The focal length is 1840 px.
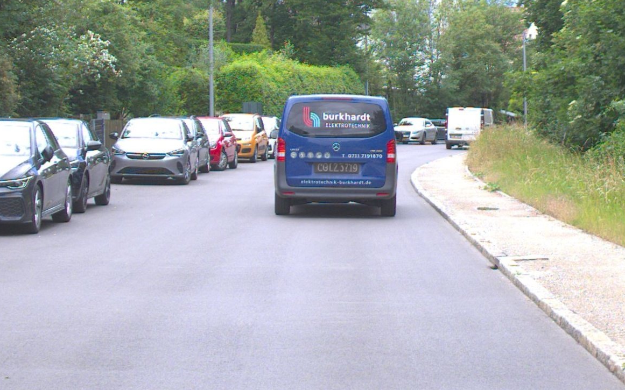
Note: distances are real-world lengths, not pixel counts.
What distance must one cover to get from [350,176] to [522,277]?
936 cm

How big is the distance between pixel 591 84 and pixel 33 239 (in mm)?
21344

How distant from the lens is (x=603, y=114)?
41.8 metres

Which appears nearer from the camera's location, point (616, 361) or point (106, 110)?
point (616, 361)

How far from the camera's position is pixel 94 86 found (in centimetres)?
5246

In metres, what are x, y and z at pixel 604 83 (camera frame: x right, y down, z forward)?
(6.31, -2.39, 39.61)

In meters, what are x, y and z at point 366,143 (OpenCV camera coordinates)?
(0.80, -0.75, 26.99)

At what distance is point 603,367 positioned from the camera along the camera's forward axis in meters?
11.7

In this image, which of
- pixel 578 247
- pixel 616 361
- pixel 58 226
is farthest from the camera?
pixel 58 226

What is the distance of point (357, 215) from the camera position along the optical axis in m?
29.3

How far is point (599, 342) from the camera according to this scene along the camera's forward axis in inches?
489

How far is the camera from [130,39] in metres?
52.4

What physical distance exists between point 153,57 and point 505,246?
111 ft

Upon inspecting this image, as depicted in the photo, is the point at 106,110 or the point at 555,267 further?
the point at 106,110

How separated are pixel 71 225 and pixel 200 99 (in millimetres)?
46737

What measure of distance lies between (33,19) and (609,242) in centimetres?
2326

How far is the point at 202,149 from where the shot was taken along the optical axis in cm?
4005

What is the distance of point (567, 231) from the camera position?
24730 mm

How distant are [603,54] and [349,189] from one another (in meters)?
16.1

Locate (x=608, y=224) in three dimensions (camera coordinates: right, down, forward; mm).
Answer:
(3690, 366, 22942)

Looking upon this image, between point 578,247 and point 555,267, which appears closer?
point 555,267

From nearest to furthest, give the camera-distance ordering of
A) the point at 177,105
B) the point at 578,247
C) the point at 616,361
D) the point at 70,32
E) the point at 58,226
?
the point at 616,361 → the point at 578,247 → the point at 58,226 → the point at 70,32 → the point at 177,105

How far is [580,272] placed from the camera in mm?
17967
